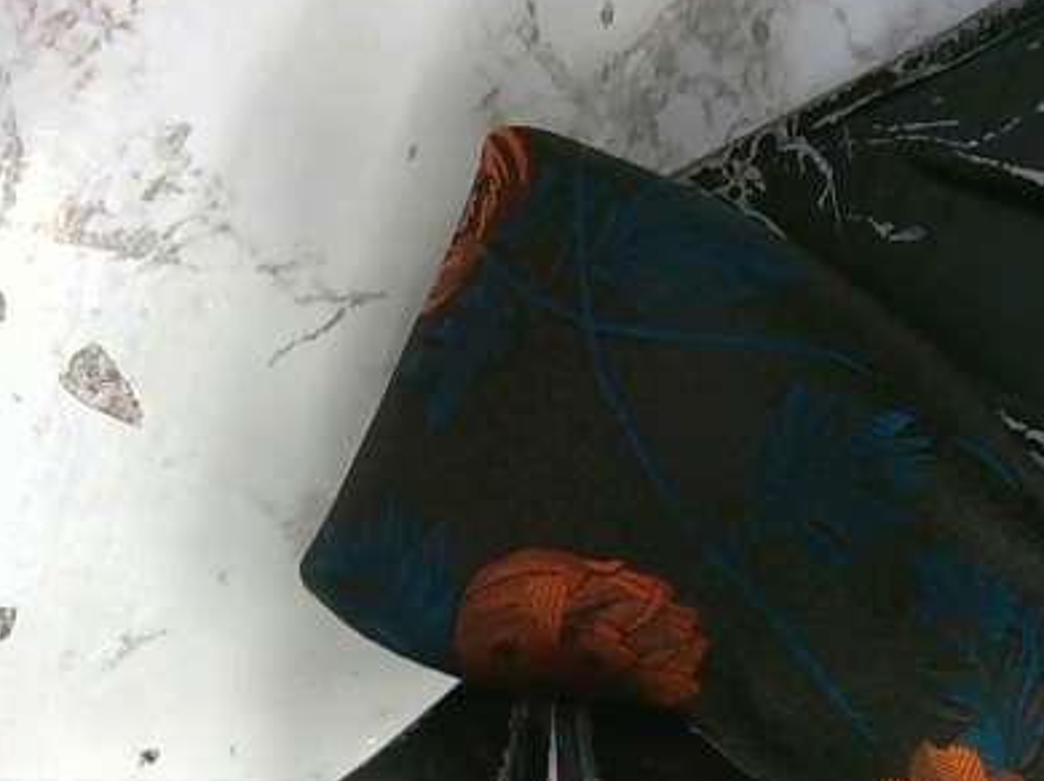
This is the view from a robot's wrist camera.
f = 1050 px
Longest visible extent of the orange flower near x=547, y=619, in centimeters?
2.5 cm
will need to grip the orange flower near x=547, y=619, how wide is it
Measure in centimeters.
1.3 cm
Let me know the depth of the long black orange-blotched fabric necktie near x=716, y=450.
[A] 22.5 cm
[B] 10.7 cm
[B] 10.7 cm
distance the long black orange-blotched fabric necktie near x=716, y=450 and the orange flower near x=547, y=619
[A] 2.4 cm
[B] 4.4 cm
[A] 2.4 cm
